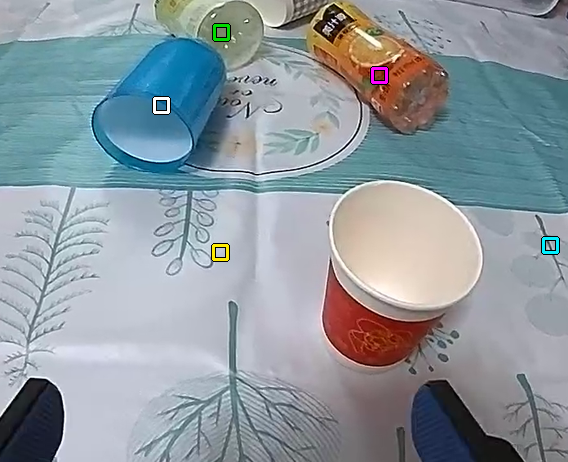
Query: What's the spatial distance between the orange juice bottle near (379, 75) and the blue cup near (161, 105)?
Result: Around 16.8 cm.
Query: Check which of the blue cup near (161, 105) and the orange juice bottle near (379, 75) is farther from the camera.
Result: The orange juice bottle is the more distant one.
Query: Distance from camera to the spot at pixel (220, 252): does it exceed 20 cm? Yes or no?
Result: Yes.
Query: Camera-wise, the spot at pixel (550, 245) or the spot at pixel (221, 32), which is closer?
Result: The spot at pixel (550, 245) is the nearer one.
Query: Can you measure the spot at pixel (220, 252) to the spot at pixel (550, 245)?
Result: I get 23.3 cm.
